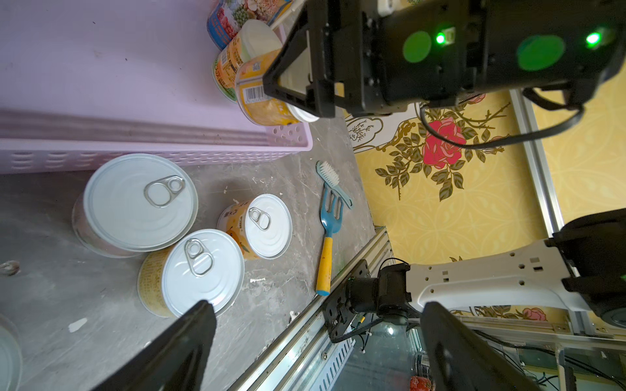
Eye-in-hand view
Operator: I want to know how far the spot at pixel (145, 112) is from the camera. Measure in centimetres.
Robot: 24.3
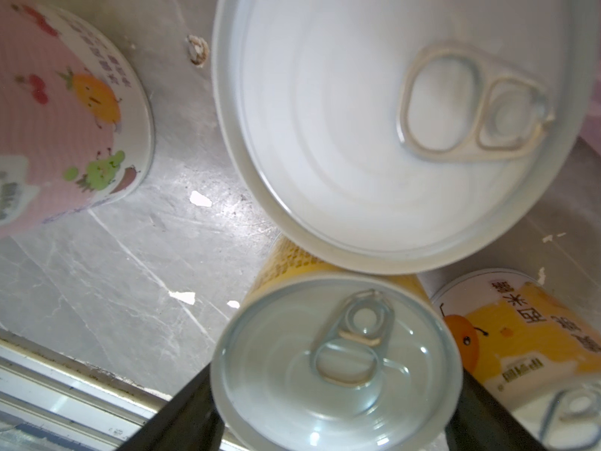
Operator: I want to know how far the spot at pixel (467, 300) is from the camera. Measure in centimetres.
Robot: 11.1
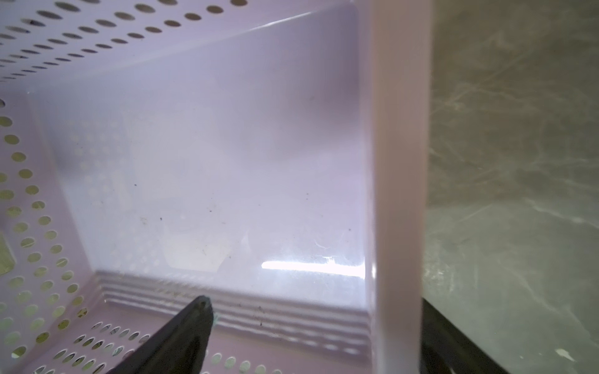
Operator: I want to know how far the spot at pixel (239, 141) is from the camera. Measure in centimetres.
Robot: 15.3
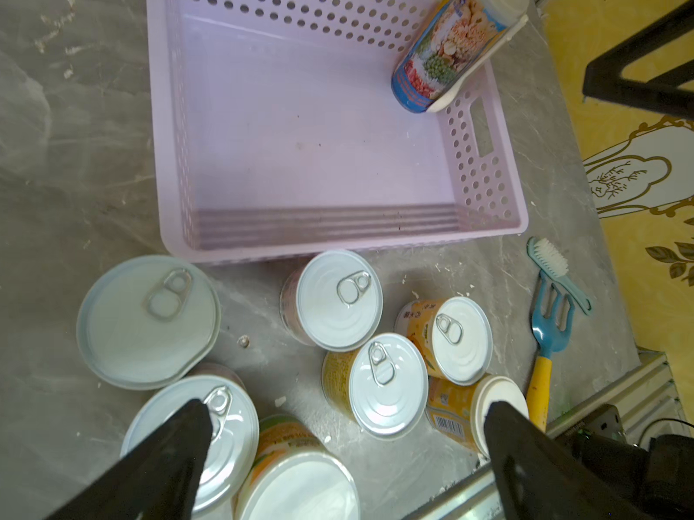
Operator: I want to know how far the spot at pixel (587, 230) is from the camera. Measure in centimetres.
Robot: 51.8
